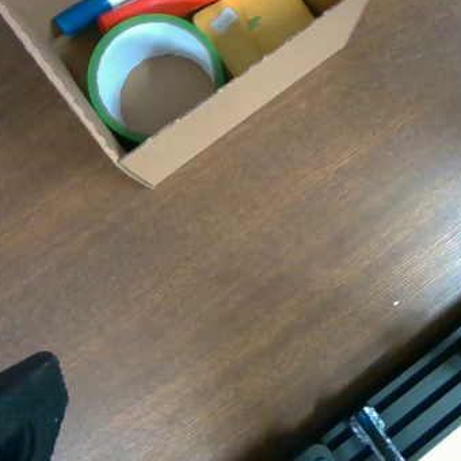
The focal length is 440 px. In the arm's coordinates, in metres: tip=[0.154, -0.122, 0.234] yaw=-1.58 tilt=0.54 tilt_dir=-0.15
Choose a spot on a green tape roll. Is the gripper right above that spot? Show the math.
Green tape roll: at (149, 35)
Where the gripper would land: (256, 284)
Error right in the picture ≈ -0.080 m
Error up in the picture ≈ 0.178 m
Picture right, in the arm's axes = (cos(yaw), sin(yaw)) = (cos(-1.58), sin(-1.58)) = (-0.009, -1.000)
Picture up, in the arm's axes = (-sin(yaw), cos(yaw)) = (1.000, -0.009)
Move = error right × picture right + error up × picture up = -0.080 × (-0.009, -1.000) + 0.178 × (1.000, -0.009) = (0.179, 0.078) m
Target = tip + move = (0.154, -0.122) + (0.179, 0.078) = (0.333, -0.044) m
Distance to move = √(0.179² + 0.078²) = 0.195 m
Lined up (within 0.02 m)? 0.195 ≥ 0.02, so no
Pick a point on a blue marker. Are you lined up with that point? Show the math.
Blue marker: at (76, 18)
Where the gripper would land: (256, 284)
Error right in the picture ≈ -0.130 m
Error up in the picture ≈ 0.188 m
Picture right, in the arm's axes = (cos(yaw), sin(yaw)) = (cos(-1.58), sin(-1.58)) = (-0.009, -1.000)
Picture up, in the arm's axes = (-sin(yaw), cos(yaw)) = (1.000, -0.009)
Move = error right × picture right + error up × picture up = -0.130 × (-0.009, -1.000) + 0.188 × (1.000, -0.009) = (0.189, 0.128) m
Target = tip + move = (0.154, -0.122) + (0.189, 0.128) = (0.343, 0.006) m
Distance to move = √(0.189² + 0.128²) = 0.228 m
Lined up (within 0.02 m)? 0.228 ≥ 0.02, so no
